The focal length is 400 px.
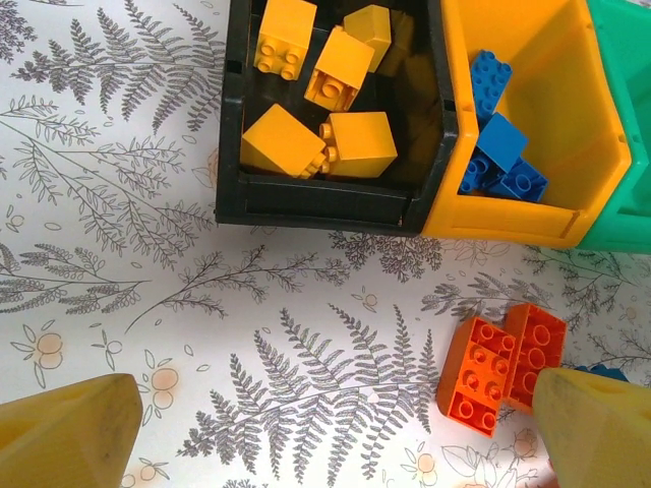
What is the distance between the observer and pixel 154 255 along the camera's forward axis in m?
0.221

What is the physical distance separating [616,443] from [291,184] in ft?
0.557

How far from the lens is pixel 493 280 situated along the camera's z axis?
281 millimetres

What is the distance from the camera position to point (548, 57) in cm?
29.3

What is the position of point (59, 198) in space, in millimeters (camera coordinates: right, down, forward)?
(-148, -25, 215)

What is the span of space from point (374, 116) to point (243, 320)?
0.147 m

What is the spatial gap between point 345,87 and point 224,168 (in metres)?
0.114

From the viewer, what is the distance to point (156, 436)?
196 millimetres

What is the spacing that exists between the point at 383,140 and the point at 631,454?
206mm

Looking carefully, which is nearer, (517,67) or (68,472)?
(68,472)

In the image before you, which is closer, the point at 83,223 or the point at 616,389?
the point at 616,389

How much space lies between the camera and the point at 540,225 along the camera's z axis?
0.841 ft

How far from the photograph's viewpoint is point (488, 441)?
0.804 ft

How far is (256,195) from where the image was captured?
20.5cm

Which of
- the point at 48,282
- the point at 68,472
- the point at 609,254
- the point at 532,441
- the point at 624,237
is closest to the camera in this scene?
the point at 68,472

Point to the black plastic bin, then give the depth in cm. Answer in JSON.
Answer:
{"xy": [326, 203], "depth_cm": 21.8}

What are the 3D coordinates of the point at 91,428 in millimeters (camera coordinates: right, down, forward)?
(-46, 36, 77)

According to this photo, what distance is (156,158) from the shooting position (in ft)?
0.777

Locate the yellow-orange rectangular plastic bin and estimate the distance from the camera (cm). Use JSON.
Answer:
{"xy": [509, 219], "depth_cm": 24.9}
